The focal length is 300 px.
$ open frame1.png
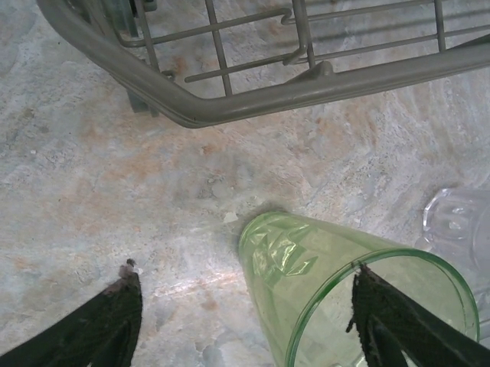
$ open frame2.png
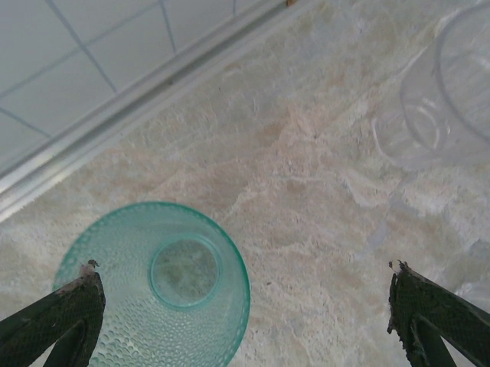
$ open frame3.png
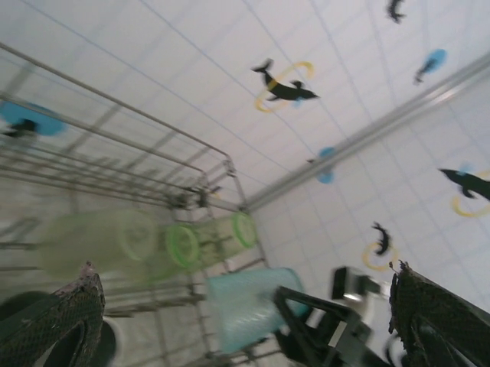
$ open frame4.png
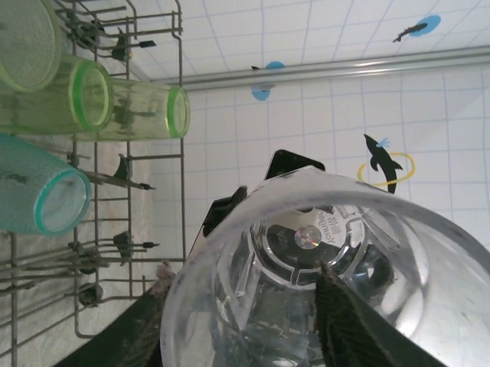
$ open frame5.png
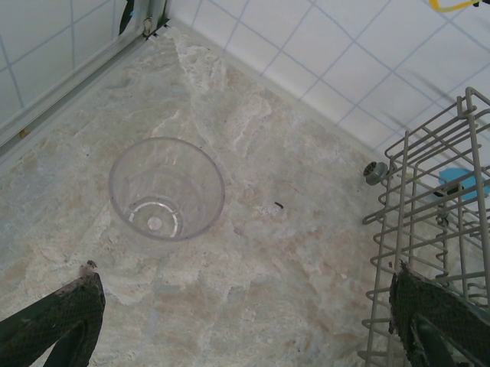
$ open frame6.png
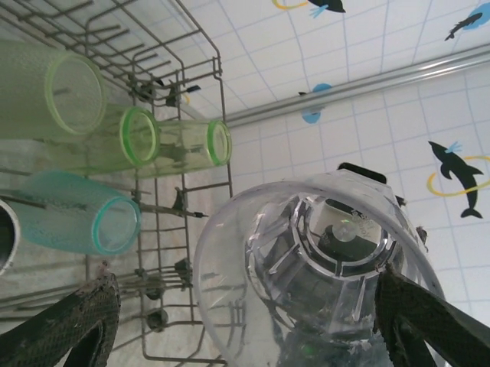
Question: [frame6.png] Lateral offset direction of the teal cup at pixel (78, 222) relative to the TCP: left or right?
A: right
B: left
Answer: B

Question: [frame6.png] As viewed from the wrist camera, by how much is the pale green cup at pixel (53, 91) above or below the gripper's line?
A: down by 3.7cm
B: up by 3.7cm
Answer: B

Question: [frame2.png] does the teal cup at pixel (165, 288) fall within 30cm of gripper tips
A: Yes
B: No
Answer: A

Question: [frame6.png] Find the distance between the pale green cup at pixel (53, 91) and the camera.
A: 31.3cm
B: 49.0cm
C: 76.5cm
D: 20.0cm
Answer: D

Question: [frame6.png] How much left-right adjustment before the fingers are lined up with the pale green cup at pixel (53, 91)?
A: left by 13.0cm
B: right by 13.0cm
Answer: A

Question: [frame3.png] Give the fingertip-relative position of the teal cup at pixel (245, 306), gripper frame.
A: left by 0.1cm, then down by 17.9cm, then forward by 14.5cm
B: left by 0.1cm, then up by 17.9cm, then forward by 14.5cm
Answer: A

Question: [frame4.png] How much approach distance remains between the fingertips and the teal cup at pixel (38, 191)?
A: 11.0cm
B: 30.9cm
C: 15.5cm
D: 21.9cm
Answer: A

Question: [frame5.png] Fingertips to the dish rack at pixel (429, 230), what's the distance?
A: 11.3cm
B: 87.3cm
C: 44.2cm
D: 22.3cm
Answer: C

